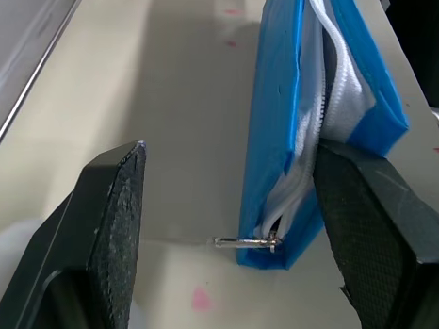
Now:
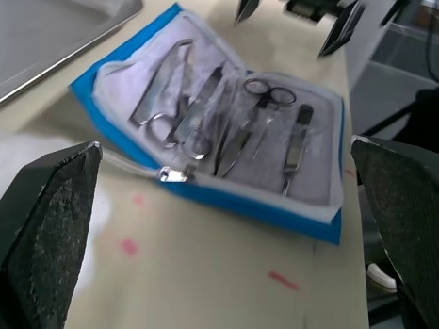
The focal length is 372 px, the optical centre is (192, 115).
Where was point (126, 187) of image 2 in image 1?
[173, 274]
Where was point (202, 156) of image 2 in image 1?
hidden
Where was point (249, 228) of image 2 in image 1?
hidden
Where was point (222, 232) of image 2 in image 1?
[331, 311]
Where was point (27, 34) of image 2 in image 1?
out of view
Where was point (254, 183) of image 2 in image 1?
hidden
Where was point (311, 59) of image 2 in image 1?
out of view
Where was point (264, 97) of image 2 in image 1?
hidden
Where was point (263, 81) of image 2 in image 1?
hidden
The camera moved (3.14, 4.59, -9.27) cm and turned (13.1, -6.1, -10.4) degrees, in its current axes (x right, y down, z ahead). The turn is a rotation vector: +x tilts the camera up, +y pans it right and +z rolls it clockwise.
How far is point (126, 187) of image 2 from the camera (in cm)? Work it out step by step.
Same point in image 1: (173, 274)
Lens distortion: small
With the camera's turn undone = (173, 274) rotated by (-13.1, 6.1, 10.4) degrees = (172, 383)
Disparity in y = 383 - 187 = 196 px
Pixels from centre = 383 - 115 = 268 px
Depth = (focal length * move down - pixels from centre * move ahead) / disparity = (372 * 4.59 - 268 * (-9.27)) / 196 = (1707.48 - (-2484.36)) / 196 = 4191.84 / 196 = 21.4 cm
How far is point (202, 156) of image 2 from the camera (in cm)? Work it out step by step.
Same point in image 1: hidden, so can't triangulate
Depth by eye: about 24.1 cm
